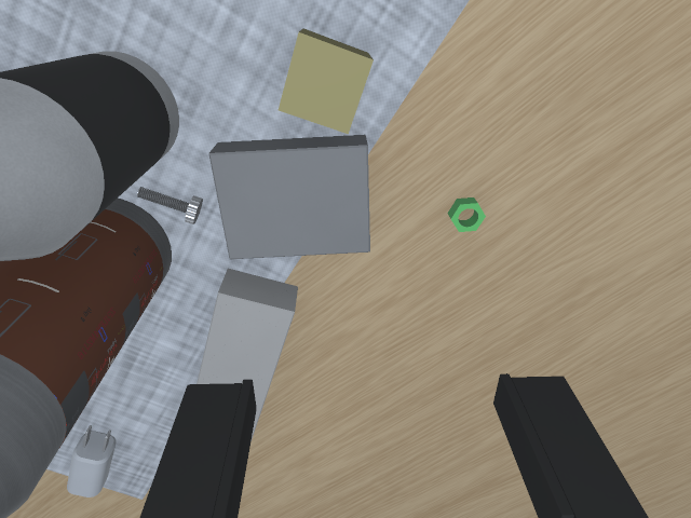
How far left or right of the fingertips is pixel x=137, y=249?
Answer: Left 10.5 cm.
left shift needed to align gripper with the bolt? True or false?
Answer: True.
L/R offset to the bottle at pixel x=76, y=144 from the tips?
Answer: Left 8.6 cm.
what sideways move puts the gripper in line with the box at pixel x=294, y=195?
Answer: Left 2.9 cm.
What depth does the camera see the box at pixel x=294, y=195 at?
Answer: About 22.0 cm.
Robot, how far up or down in your own frame do you need to shift to line up with the block at pixel x=325, y=81?
Answer: Up 5.4 cm.
is the block at pixel x=247, y=332 left of the jaws
True or false?
Answer: True.
Give the fingertip-relative position of the plug, gripper frame.
Answer: Left 17.4 cm; down 18.6 cm; forward 11.6 cm.
